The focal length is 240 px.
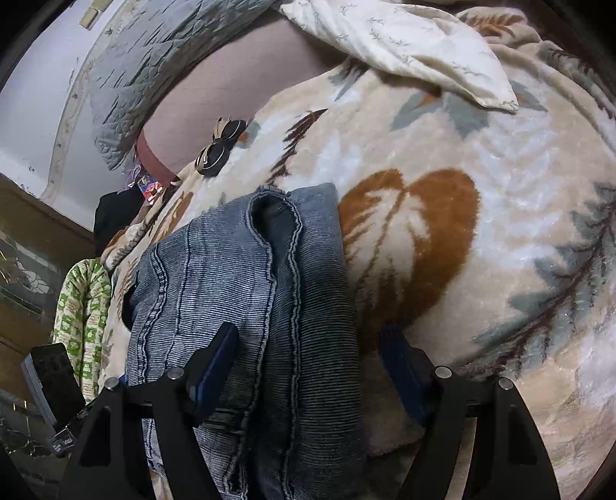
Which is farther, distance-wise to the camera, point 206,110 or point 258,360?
point 206,110

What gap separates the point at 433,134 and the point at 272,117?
9.32 inches

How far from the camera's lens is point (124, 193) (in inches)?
19.47

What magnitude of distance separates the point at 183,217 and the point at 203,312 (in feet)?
0.83

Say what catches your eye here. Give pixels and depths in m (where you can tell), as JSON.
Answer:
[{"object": "green patterned cloth", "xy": [82, 307]}, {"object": "pants", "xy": [253, 292], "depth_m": 0.131}, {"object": "blanket", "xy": [481, 239], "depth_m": 0.097}]

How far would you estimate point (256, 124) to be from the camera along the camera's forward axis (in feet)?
0.98

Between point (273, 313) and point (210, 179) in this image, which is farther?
point (210, 179)

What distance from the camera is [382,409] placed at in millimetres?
91

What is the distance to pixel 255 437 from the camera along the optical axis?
0.280 ft

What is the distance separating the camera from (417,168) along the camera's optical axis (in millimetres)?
135

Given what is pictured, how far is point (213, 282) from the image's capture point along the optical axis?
139 mm

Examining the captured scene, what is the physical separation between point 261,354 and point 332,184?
5.13 inches

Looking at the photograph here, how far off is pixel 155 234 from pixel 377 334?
1.457 feet

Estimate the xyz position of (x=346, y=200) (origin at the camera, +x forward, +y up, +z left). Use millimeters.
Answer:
(162, 45, -28)

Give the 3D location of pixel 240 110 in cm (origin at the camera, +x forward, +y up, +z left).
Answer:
(35.2, 28.0, 12.0)

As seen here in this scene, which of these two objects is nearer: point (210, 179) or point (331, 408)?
point (331, 408)

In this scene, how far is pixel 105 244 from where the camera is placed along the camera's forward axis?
0.54 metres

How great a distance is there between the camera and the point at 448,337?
0.09 m
